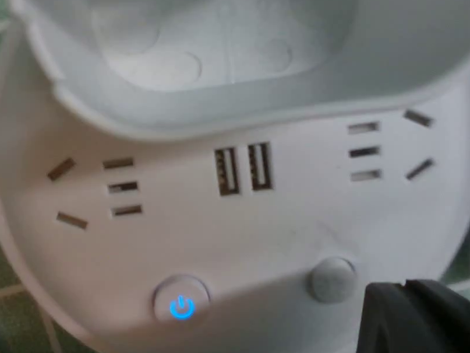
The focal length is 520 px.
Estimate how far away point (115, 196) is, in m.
0.133
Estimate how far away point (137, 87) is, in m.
0.127
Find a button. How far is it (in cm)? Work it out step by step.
Pixel: (180, 297)
Endpoints: (154, 299), (209, 299)
Apparent span = 209 - 154 = 55 px
Actual span: about 1.5 cm
Depth = focal length * actual span / apparent span = 520 * 1.5 / 55 = 14.2 cm
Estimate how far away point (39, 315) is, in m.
0.174
